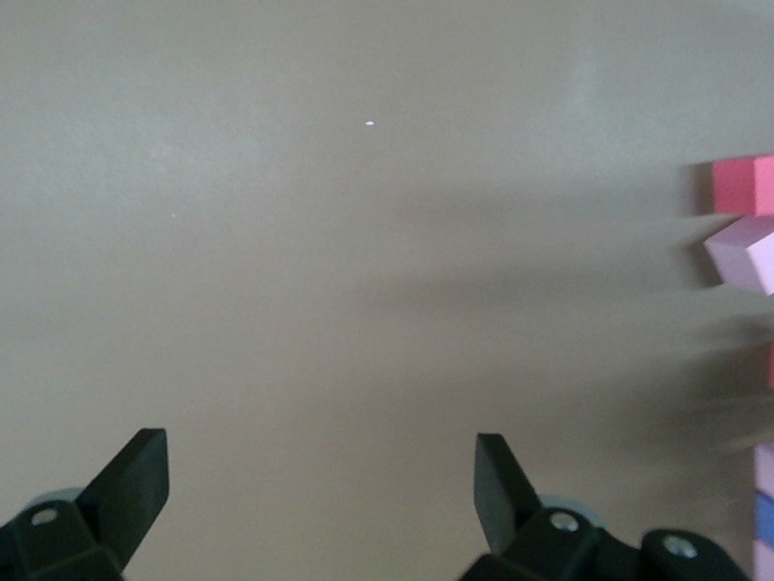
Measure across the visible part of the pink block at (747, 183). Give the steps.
True size ≈ 5.9 cm
Edge pixels: (746, 158), (749, 215)
Size in pixels = √((749 - 746)² + (215 - 158)²) = 57 px
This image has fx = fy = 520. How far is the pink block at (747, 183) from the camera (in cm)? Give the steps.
Depth = focal length × true size / size in pixels = 520 × 5.9 / 57 = 53.8 cm
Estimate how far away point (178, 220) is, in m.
0.57
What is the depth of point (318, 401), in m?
0.61
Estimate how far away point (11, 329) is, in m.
0.58
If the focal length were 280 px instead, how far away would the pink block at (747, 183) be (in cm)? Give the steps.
Depth = focal length × true size / size in pixels = 280 × 5.9 / 57 = 29.0 cm
